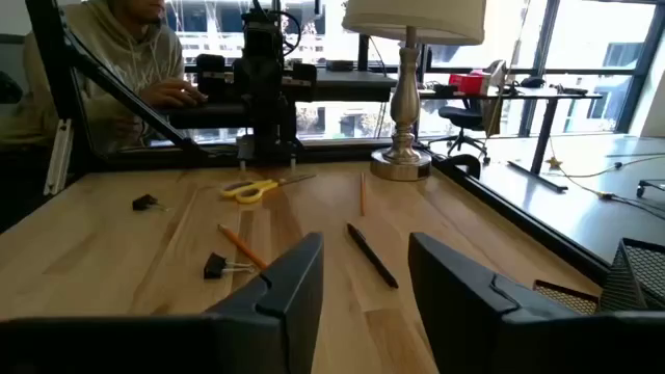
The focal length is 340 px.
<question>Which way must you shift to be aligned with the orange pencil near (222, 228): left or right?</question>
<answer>left</answer>
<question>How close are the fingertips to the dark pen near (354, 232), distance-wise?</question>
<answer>35.3 centimetres</answer>
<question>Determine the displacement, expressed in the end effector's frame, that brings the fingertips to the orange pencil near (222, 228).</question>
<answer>left by 17.3 centimetres, down by 16.2 centimetres, forward by 32.2 centimetres</answer>
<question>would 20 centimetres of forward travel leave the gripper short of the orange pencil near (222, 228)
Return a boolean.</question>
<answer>true</answer>
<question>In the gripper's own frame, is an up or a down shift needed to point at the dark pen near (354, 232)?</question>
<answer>down</answer>
